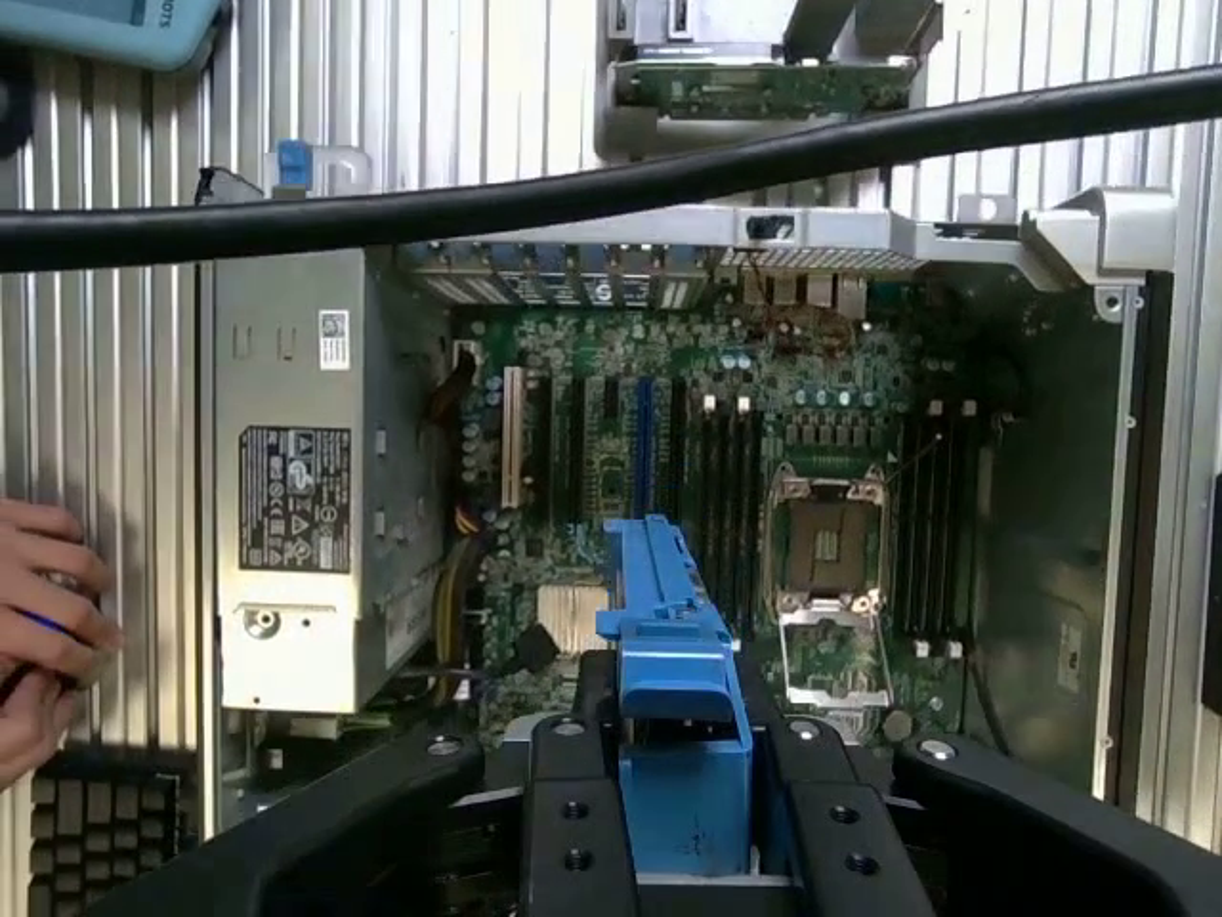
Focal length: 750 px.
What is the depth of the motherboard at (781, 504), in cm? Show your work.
Real size: about 31.5 cm
Endpoints: (461, 496), (966, 509)
Apparent size = sqrt((966 - 461)^2 + (509 - 496)^2) = 505 px
Depth = focal length * real size / apparent size = 750 * 31.5 / 505 = 46.8 cm
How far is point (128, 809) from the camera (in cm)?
48.4
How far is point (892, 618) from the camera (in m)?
0.474
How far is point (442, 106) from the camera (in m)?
0.479
